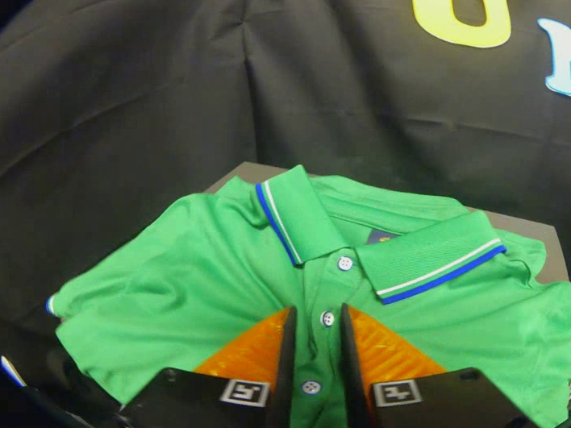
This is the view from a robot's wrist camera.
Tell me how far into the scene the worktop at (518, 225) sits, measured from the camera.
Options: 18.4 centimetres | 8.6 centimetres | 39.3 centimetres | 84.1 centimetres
18.4 centimetres
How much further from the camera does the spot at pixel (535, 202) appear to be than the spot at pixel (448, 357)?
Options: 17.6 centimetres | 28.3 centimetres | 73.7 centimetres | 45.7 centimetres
45.7 centimetres
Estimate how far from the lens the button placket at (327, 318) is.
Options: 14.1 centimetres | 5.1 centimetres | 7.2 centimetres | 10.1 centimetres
14.1 centimetres
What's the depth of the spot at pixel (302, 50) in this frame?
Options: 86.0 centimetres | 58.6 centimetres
58.6 centimetres
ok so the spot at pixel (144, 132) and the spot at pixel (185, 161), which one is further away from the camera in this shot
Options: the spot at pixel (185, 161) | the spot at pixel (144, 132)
the spot at pixel (185, 161)
